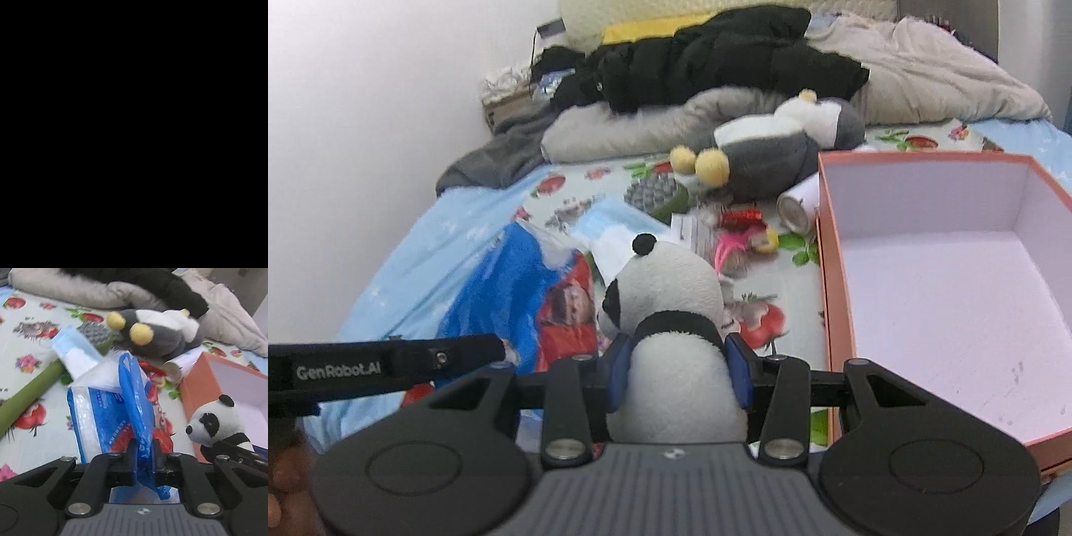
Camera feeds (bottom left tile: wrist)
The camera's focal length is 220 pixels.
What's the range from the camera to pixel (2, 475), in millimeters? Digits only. 270
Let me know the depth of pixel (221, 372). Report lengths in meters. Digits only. 0.527
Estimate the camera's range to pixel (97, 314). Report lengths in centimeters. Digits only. 66.8
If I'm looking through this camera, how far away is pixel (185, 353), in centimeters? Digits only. 59.8
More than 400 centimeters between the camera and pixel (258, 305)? no
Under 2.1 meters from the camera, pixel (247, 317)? yes
